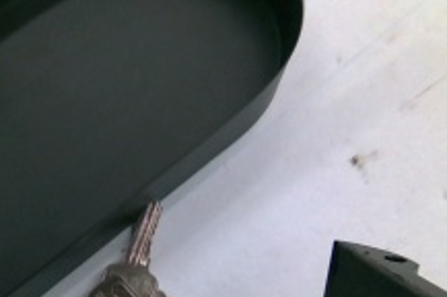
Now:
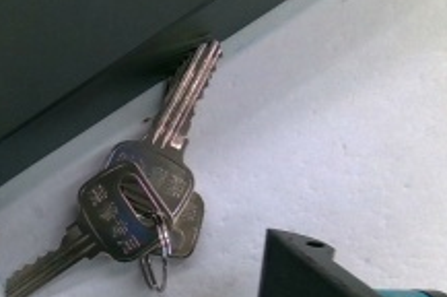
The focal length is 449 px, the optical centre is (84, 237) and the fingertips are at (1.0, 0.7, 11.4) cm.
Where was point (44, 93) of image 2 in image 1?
[57, 240]
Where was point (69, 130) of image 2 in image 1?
[76, 262]
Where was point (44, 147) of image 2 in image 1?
[62, 272]
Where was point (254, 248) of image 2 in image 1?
out of view
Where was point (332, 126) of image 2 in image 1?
[236, 242]
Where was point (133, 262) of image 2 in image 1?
out of view
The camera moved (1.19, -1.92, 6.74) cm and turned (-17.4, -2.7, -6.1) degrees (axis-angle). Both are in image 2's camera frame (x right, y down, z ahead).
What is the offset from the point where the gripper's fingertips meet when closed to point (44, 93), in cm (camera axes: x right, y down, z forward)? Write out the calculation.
Same point in image 1: (57, 240)
Lens distortion: small
Without the rotation = (57, 240) rotated by (17.4, 2.7, 6.1) degrees = (85, 98)
Shift in x = 85 - 44 = 41 px
Pixels from centre = 85 - 84 = 1 px
Depth = (focal length * move right - pixels from centre * move ahead) / shift = (449 * 1.19 - 1 * 6.74) / 41 = (534.31 - 6.74) / 41 = 527.57 / 41 = 12.9 cm
Right of the camera = (x - centre x) * depth / focal length = (44 - 84) * 12.9 / 449 = -1.1 cm
Down from the camera = (y - centre y) * depth / focal length = (93 - 237) * 12.9 / 449 = -4.1 cm
From the fingertips = (right, down, depth) - fingertips = (-1.1, -4.1, 12.9) - (1.0, 0.7, 11.4) = (-2.1, -4.8, 1.5) cm
Between the fingers? no
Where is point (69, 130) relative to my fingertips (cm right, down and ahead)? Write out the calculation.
Same point in image 1: (76, 262)
Lens distortion: small
Without the rotation = (76, 262) rotated by (17.4, 2.7, 6.1) degrees = (102, 124)
Shift in x = 102 - 69 = 33 px
Pixels from centre = 102 - 84 = 18 px
Depth = (focal length * move right - pixels from centre * move ahead) / shift = (449 * 1.19 - 18 * 6.74) / 33 = (534.31 - 121.32) / 33 = 412.99 / 33 = 12.5 cm
Right of the camera = (x - centre x) * depth / focal length = (69 - 84) * 12.5 / 449 = -0.4 cm
Down from the camera = (y - centre y) * depth / focal length = (130 - 237) * 12.5 / 449 = -3.0 cm
From the fingertips = (right, down, depth) - fingertips = (-0.4, -3.0, 12.5) - (1.0, 0.7, 11.4) = (-1.4, -3.7, 1.1) cm
Between the fingers? no
